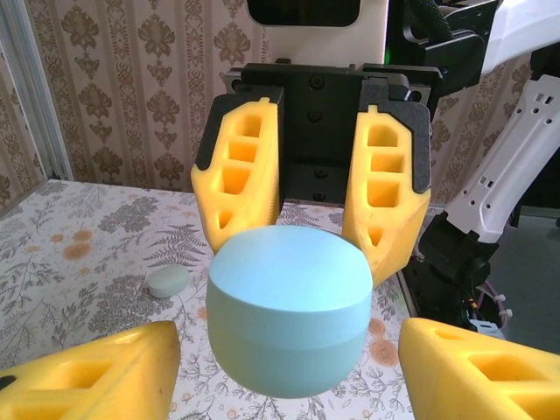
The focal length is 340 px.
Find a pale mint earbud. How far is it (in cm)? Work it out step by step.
Pixel: (166, 281)
Opposite edges: (160, 267), (176, 293)
Size in the image = √((176 - 160)² + (293 - 267)²) = 31 px
Real size ≈ 4.7 cm
Depth = focal length × real size / size in the image = 340 × 4.7 / 31 = 51.5 cm
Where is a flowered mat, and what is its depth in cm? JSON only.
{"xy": [70, 254], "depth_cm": 54.4}
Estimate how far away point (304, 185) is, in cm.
17.2
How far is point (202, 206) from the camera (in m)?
0.11
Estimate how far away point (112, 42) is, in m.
0.63
